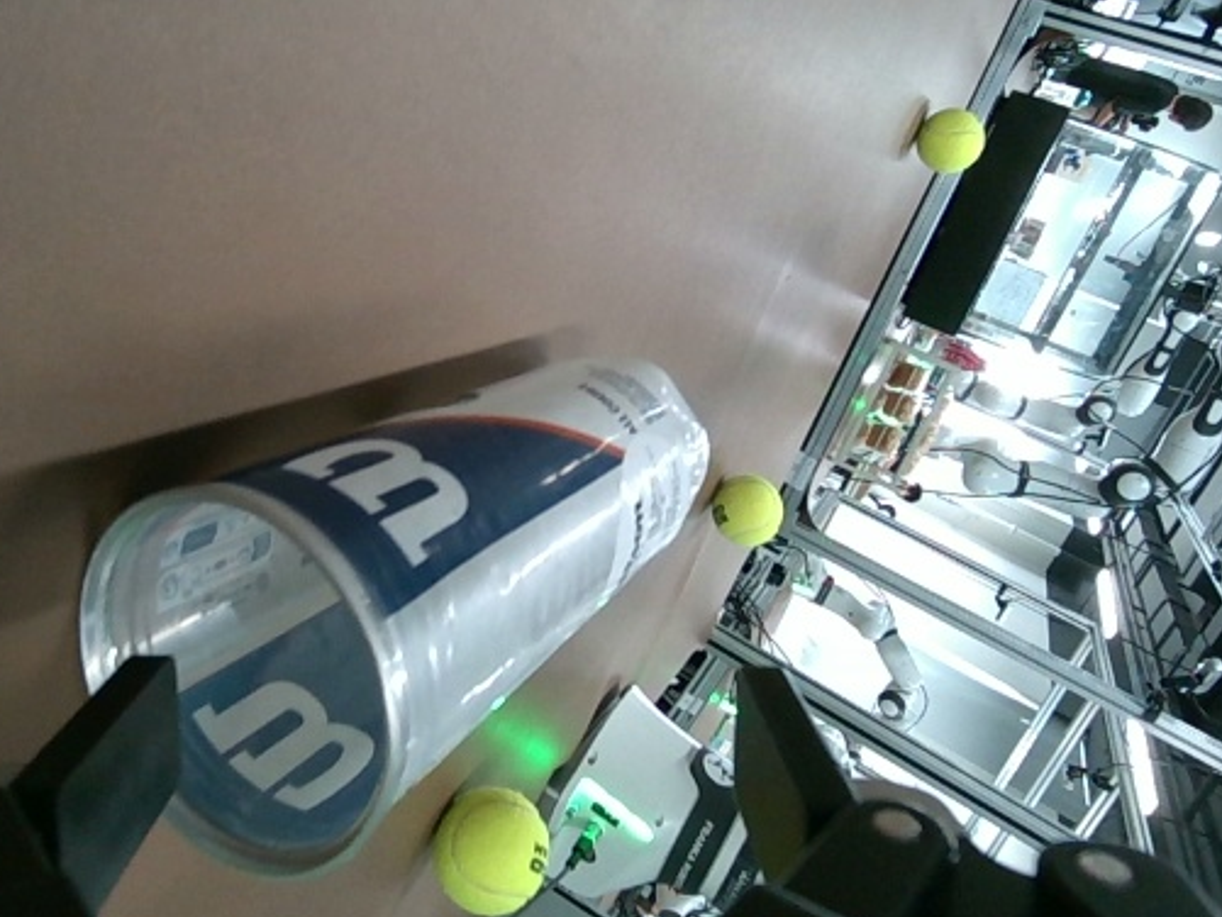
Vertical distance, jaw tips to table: 7.9cm
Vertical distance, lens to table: 12.1cm
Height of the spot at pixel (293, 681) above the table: 3.6cm
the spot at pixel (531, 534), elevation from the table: 6.1cm
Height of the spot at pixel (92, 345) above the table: 0.0cm
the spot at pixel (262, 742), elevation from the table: 4.1cm
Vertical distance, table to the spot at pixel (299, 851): 6.2cm
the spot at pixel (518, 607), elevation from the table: 6.8cm
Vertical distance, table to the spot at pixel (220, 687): 2.6cm
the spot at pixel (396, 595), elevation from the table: 5.8cm
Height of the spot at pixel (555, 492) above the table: 5.7cm
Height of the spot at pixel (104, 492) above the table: 0.0cm
